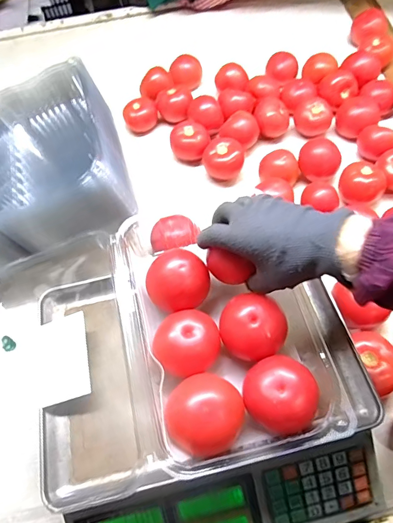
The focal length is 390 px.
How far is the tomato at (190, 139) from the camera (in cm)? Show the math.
Endpoints: (189, 120), (189, 164)
Actual size ~ 8.3 cm
Apparent size = 164 - 120 = 44 px
Distance from the camera = focal length * actual size / apparent size = 390 * 8.3 / 44 = 73.6 cm
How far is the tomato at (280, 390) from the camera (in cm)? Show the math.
Endpoints: (281, 355), (281, 435)
Actual size ~ 7.7 cm
Apparent size = 435 - 355 = 80 px
Distance from the camera = focal length * actual size / apparent size = 390 * 7.7 / 80 = 37.5 cm
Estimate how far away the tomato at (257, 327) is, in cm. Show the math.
Endpoints: (252, 293), (252, 362)
Actual size ~ 7.2 cm
Apparent size = 362 - 293 = 69 px
Distance from the camera = focal length * actual size / apparent size = 390 * 7.2 / 69 = 40.7 cm
